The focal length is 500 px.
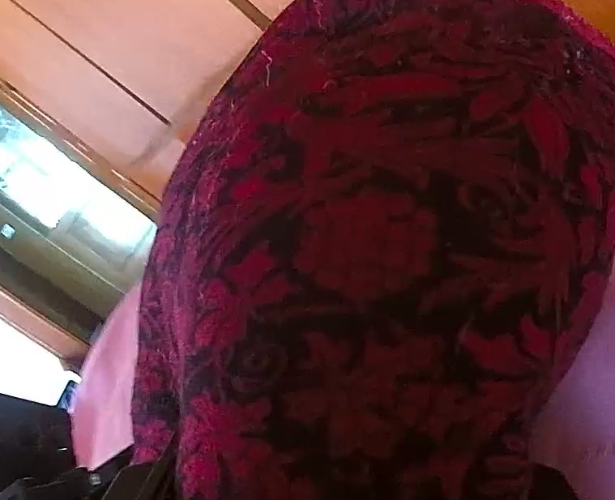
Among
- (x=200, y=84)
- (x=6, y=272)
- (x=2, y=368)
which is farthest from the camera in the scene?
(x=6, y=272)

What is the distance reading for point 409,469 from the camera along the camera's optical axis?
69 mm

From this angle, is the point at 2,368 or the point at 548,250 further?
the point at 2,368

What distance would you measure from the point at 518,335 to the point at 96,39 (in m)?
0.848

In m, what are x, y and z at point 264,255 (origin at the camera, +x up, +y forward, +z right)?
(-0.001, 0.080, -0.007)

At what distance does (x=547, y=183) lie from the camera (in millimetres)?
80

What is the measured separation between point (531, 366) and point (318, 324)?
0.116ft

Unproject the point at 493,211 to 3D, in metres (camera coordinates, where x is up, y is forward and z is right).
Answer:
(0.007, 0.078, 0.030)

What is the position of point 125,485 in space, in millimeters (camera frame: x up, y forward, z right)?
(-47, 89, -38)

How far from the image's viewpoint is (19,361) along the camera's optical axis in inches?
91.09

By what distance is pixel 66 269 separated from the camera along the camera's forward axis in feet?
11.362

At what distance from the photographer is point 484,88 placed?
0.083 metres

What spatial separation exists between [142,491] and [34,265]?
12.684 ft

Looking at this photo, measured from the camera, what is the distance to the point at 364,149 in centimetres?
8.2

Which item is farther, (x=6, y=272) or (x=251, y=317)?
(x=6, y=272)

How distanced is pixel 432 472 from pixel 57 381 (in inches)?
109.17

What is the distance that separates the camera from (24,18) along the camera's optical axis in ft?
2.452

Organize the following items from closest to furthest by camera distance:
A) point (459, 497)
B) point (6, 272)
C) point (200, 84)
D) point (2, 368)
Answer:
1. point (459, 497)
2. point (200, 84)
3. point (2, 368)
4. point (6, 272)

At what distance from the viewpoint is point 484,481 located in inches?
2.72

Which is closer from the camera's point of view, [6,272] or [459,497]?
[459,497]

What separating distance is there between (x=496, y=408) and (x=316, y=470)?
3.0 cm

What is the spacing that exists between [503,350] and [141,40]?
0.762 meters

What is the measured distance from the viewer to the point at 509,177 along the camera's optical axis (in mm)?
79
